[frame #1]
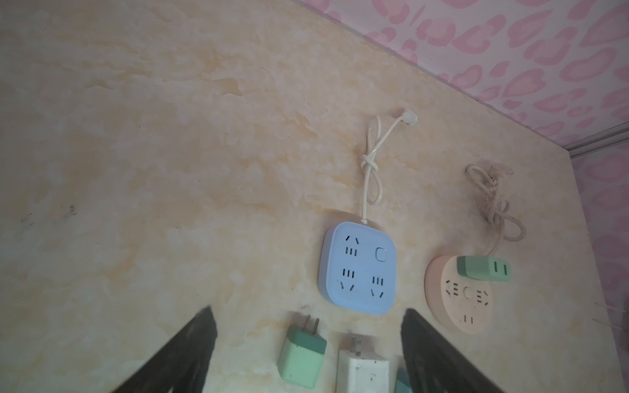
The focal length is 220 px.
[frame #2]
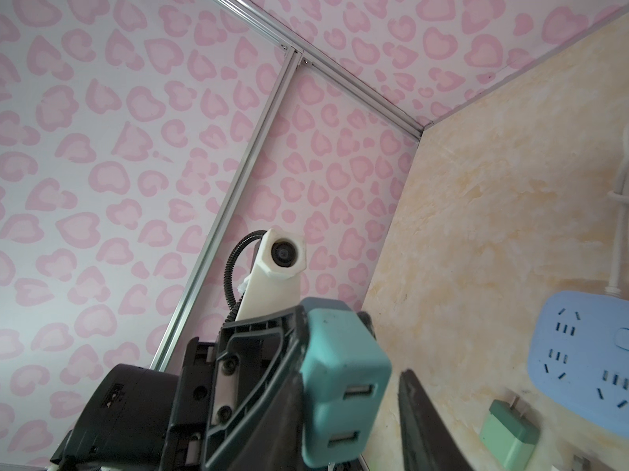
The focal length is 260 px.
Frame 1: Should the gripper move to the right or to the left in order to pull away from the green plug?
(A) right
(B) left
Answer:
B
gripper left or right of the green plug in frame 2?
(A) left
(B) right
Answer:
A
